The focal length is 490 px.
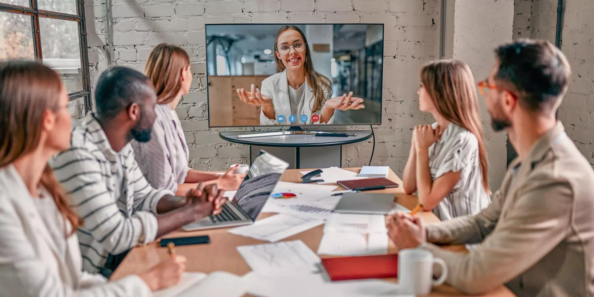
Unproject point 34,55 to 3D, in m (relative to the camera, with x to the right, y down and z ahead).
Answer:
(-1.41, -0.50, 2.64)

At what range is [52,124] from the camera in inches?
40.7

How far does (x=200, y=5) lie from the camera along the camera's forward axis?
11.4 feet

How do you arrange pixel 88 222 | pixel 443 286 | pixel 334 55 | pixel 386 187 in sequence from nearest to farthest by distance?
pixel 443 286
pixel 88 222
pixel 386 187
pixel 334 55

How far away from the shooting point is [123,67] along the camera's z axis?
1.52 meters

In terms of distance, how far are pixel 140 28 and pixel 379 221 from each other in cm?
261

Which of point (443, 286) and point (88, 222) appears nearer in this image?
point (443, 286)

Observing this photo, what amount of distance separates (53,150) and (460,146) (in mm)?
1284

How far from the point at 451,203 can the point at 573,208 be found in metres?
0.74

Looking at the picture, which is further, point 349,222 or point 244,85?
point 244,85

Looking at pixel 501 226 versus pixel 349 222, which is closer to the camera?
pixel 501 226

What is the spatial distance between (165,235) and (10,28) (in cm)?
160

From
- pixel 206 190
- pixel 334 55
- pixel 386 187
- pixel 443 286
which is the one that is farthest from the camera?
pixel 334 55

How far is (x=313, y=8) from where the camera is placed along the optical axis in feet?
11.5

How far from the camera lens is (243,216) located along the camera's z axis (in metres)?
1.58

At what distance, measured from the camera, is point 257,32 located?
3332mm

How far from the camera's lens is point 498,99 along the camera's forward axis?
118 cm

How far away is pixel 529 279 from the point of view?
115 centimetres

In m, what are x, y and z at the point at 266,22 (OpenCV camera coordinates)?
(-0.22, -0.89, 3.49)

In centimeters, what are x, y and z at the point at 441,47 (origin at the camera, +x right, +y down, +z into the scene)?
(103, -72, 349)

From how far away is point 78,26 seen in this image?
3.38 meters

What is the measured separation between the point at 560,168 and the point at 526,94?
0.60 feet

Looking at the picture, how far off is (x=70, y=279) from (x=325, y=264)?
1.87 ft
